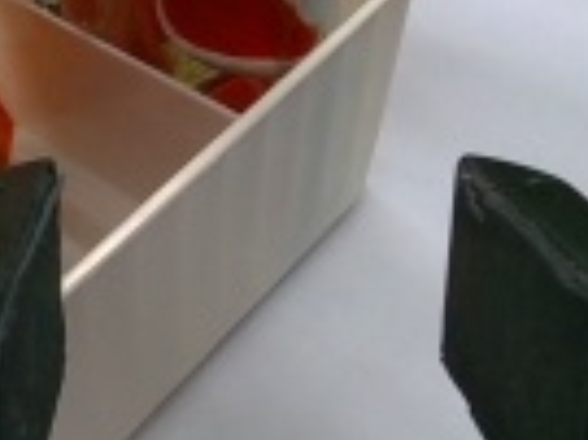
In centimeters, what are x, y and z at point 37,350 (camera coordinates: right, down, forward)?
(-2.3, 1.1, 8.2)

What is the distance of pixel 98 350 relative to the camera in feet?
0.62

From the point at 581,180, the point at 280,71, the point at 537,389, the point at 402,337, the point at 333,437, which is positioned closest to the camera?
the point at 537,389

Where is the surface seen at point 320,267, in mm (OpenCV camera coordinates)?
(7, 14, 284)

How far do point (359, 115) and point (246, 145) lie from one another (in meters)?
0.06

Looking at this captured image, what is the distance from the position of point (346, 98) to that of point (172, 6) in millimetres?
49

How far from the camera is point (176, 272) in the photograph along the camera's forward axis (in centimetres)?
20.1

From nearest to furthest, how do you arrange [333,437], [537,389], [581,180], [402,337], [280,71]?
[537,389] → [280,71] → [333,437] → [402,337] → [581,180]

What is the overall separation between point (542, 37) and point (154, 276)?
0.723 feet

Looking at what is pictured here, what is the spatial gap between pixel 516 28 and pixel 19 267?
314 mm

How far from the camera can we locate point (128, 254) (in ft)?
0.58

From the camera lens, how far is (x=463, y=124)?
32.8 cm

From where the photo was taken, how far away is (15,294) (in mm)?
74

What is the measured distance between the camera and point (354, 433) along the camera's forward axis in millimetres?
251

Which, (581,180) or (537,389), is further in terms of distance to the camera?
(581,180)

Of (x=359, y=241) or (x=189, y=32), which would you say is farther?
(x=359, y=241)

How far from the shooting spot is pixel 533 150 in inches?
12.66

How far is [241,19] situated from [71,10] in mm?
81

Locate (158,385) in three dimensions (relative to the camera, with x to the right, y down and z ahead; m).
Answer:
(-0.034, 0.040, 0.232)

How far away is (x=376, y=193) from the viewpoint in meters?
0.30

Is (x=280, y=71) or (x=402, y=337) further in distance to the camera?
(x=402, y=337)

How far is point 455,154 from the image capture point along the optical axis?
31.9cm

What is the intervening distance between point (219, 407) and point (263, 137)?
0.277 ft
